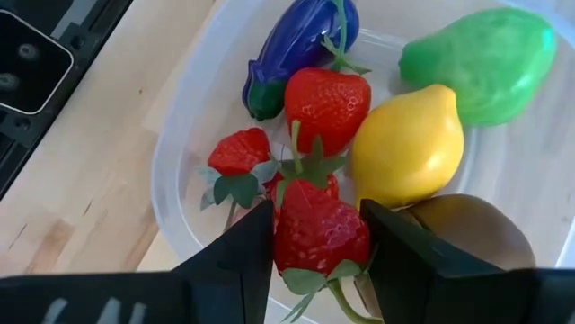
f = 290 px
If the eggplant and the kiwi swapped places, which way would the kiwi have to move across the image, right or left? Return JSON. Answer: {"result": "left"}
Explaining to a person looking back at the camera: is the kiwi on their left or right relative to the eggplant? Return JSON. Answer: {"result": "left"}
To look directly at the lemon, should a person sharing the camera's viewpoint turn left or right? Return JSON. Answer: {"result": "right"}
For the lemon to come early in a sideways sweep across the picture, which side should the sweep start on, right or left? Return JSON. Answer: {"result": "right"}
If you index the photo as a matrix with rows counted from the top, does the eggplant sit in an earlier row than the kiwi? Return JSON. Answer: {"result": "yes"}
